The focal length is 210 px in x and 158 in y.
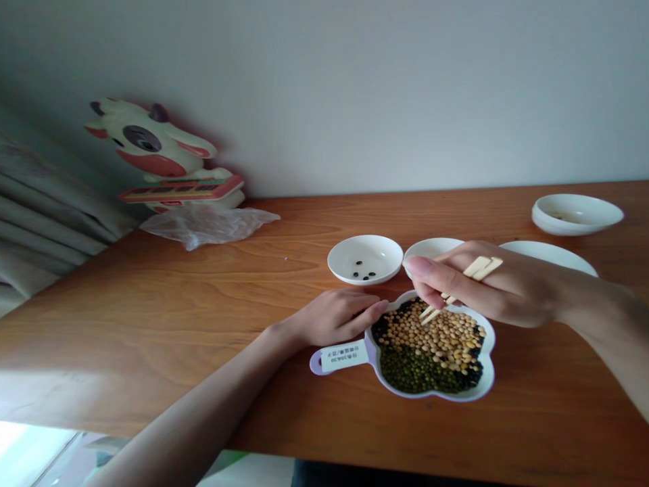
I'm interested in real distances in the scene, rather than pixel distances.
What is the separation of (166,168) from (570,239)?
0.859m

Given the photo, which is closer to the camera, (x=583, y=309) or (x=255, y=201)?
(x=583, y=309)

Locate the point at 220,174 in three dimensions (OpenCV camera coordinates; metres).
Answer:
(-0.243, -0.221, 0.580)

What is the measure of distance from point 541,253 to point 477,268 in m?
0.235

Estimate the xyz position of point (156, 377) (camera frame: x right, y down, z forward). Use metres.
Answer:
(-0.209, 0.230, 0.320)

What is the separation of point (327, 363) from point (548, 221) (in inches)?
17.35

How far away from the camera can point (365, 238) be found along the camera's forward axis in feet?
1.102

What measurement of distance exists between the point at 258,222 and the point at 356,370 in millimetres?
426

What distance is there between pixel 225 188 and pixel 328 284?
40.4cm

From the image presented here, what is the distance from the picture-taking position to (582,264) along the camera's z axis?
0.664 ft

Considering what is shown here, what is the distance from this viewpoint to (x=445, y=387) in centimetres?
19.0

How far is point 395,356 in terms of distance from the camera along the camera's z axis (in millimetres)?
226

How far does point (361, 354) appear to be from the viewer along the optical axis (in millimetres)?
224

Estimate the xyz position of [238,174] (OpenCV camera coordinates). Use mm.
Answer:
(-207, -231, 591)

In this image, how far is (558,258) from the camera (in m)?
0.217

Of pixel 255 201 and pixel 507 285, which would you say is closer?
pixel 507 285

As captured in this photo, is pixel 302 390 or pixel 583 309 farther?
pixel 302 390

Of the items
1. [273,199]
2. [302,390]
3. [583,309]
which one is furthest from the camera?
[273,199]

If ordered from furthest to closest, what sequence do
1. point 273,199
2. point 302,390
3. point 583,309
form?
point 273,199, point 302,390, point 583,309

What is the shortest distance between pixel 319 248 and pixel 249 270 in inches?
5.61

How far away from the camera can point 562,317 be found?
0.103 metres

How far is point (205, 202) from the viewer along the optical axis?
58.2 centimetres

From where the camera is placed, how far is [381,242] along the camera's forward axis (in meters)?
0.323
